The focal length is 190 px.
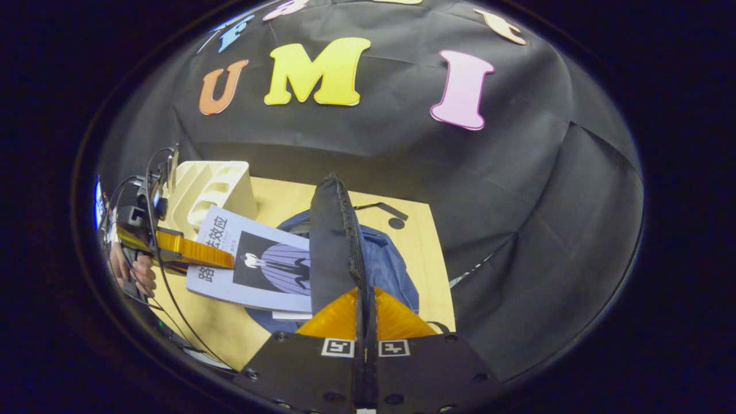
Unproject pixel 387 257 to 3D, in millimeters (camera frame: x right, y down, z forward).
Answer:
(56, 89, 443)

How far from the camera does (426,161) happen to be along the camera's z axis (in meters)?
0.55

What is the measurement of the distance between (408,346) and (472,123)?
22.99 inches

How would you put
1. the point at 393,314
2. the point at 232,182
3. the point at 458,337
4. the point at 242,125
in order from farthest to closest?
the point at 242,125
the point at 232,182
the point at 393,314
the point at 458,337

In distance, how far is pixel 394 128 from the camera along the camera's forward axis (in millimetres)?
491

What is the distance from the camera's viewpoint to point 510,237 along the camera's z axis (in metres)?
0.65

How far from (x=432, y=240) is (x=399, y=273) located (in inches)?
9.08

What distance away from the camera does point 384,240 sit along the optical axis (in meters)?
0.48

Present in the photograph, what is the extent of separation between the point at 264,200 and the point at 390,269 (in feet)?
1.70

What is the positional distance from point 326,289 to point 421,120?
0.54 metres

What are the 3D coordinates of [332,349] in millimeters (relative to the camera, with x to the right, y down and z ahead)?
(-14, 62, 65)

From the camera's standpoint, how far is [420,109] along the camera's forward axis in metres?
0.42

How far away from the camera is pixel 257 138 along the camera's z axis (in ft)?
1.89

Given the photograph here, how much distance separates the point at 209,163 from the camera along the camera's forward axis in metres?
0.40

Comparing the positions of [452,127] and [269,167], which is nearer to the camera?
[452,127]

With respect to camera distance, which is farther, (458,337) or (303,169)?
(303,169)

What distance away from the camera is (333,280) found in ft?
0.52
